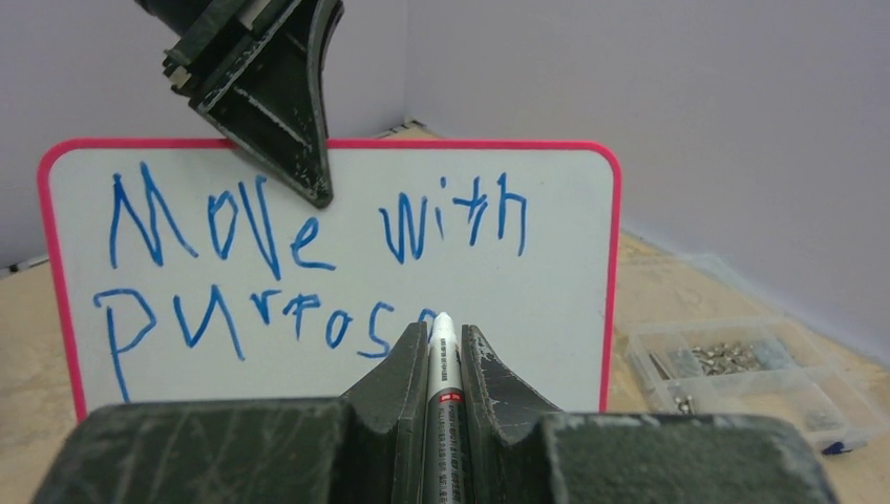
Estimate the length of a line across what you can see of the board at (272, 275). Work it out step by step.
Actual size ≈ 34.1 cm
Edge pixels: (53, 279), (614, 270)
Size in pixels = sqrt((614 - 53)^2 + (279 - 270)^2) = 561 px
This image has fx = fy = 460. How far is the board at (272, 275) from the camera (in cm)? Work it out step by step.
Distance from the camera = focal length * actual size / size in pixels = 460 * 34.1 / 561 = 28.0 cm
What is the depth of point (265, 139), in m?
0.255
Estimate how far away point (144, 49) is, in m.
0.562
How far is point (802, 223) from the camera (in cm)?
52.2
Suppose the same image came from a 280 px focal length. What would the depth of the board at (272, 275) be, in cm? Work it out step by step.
Distance from the camera = focal length * actual size / size in pixels = 280 * 34.1 / 561 = 17.0 cm
